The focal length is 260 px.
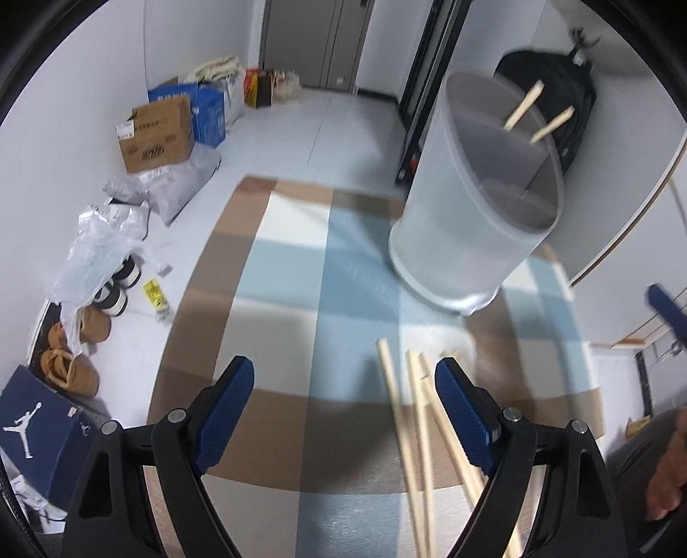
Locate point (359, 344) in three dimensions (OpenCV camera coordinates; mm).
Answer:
(12, 36, 184)

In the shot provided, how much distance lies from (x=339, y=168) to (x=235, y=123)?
2.404ft

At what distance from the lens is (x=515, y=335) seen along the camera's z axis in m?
0.212

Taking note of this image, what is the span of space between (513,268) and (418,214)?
82 mm

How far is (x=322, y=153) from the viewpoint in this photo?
43.48 inches

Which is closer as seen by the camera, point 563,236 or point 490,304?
point 490,304

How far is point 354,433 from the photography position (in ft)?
0.488

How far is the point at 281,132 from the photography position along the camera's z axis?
3.860 ft

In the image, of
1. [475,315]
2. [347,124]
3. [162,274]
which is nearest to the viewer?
[475,315]

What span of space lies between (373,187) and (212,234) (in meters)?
0.911

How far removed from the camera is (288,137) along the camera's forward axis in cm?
115.2

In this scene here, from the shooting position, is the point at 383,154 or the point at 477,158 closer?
the point at 477,158

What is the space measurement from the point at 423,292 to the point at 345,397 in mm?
100

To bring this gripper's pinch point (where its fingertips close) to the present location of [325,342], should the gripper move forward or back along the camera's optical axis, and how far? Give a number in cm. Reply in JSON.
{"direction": "forward", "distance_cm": 5.0}

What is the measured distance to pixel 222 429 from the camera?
7.3 centimetres

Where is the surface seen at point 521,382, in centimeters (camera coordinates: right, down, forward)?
(15.8, 7.9, 18.5)

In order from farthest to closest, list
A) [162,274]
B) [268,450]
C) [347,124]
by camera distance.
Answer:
[347,124]
[162,274]
[268,450]

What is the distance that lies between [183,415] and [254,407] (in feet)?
0.289

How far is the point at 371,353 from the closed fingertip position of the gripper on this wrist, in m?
0.055

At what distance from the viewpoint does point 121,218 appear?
60.9cm

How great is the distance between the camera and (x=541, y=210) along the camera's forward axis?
141 mm

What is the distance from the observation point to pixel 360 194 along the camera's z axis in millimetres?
282

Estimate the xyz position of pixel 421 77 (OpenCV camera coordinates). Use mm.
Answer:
(560, -1535, 1362)

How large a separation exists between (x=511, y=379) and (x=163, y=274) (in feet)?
2.634

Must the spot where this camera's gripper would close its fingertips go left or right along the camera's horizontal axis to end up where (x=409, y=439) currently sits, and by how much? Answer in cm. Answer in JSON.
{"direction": "right", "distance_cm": 4.4}

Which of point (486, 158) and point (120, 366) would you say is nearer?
point (486, 158)

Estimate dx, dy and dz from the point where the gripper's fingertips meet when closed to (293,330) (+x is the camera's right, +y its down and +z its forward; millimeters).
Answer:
(-33, -9, 50)
